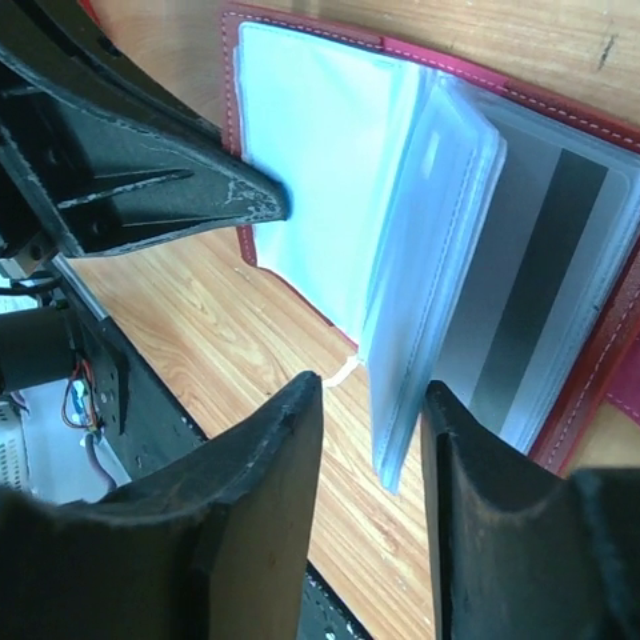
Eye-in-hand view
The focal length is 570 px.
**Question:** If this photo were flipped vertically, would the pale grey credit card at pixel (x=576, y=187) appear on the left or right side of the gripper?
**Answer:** Right

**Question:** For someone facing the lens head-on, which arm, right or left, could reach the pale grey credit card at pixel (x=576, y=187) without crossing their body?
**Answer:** Left

